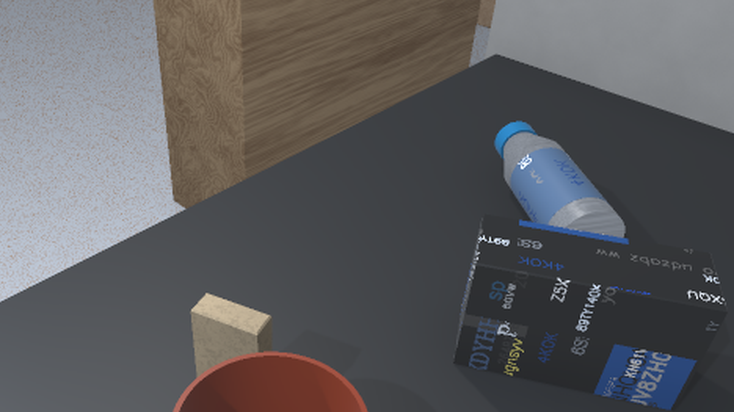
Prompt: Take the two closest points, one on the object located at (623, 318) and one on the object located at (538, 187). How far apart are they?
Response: 55mm.

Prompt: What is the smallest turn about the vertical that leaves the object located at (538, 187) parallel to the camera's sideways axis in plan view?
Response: 78°.

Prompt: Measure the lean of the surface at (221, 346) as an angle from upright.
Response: 0°.

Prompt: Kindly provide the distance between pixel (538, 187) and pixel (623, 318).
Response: 148mm.

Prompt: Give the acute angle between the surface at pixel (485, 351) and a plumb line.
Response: 0°.

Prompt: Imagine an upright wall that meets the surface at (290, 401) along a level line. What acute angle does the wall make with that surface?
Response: 1°.

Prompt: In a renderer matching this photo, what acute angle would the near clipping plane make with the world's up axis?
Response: 34°.

